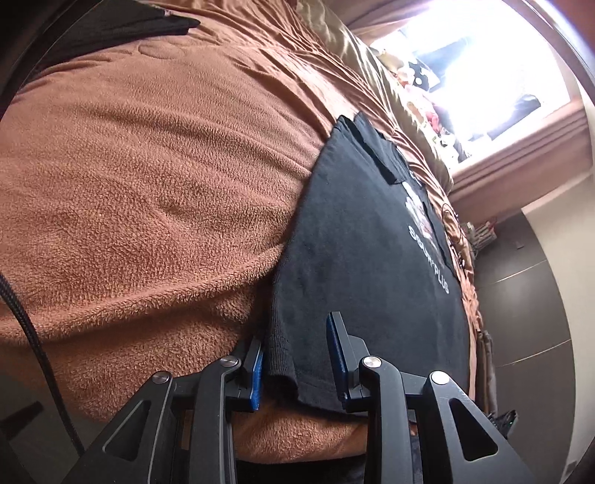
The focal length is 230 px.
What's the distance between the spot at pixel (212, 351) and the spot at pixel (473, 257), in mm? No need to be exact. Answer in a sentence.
The spot at pixel (473, 257) lies at a distance from the spot at pixel (212, 351) of about 2105 millimeters.
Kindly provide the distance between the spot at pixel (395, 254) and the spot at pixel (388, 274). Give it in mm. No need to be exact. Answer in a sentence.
From the spot at pixel (395, 254) to the spot at pixel (388, 274) it is 38 millimeters.
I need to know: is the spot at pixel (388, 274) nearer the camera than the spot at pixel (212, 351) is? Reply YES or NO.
NO
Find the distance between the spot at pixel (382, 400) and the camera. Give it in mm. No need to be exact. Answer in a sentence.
The estimated depth of the spot at pixel (382, 400) from the camera is 55 millimeters.
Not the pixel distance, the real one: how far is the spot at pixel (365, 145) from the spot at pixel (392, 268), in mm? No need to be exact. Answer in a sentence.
The Euclidean distance from the spot at pixel (365, 145) to the spot at pixel (392, 268) measures 239 millimeters.
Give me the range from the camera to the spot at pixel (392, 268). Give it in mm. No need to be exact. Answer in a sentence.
From the viewpoint of this photo, the spot at pixel (392, 268) is 217 millimeters away.
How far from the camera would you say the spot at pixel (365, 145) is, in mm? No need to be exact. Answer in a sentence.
The distance between the lens and the spot at pixel (365, 145) is 345 millimeters.
